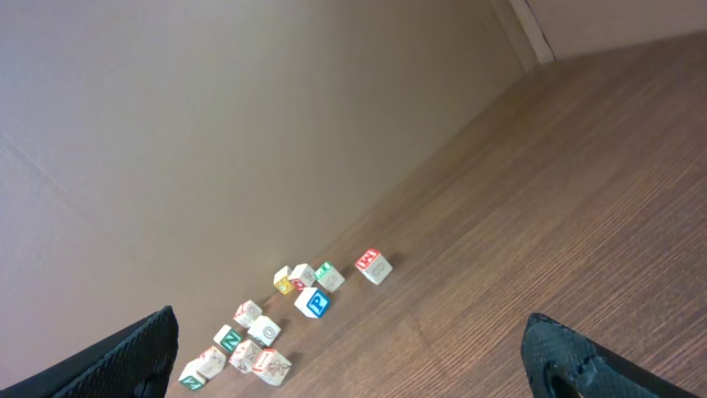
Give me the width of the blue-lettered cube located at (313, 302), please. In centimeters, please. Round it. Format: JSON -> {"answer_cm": 4}
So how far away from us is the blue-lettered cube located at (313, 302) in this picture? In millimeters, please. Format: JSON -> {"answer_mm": 489}
